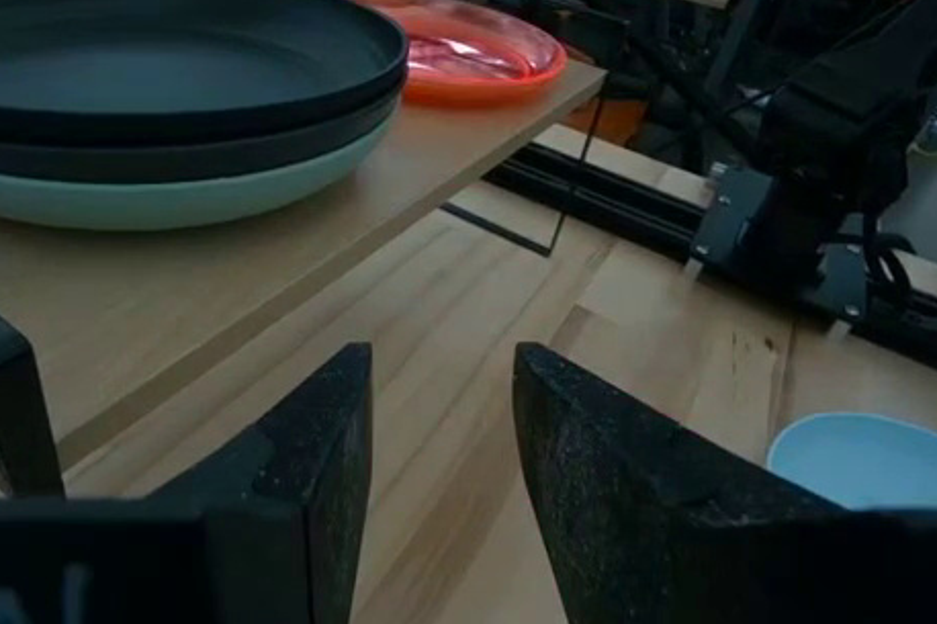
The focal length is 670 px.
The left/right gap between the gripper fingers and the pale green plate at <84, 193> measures 90 mm left.
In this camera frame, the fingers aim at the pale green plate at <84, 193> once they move up.
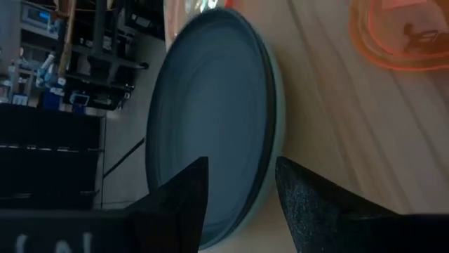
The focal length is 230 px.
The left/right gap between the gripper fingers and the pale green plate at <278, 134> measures 18 mm right.
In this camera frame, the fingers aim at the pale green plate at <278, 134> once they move up.
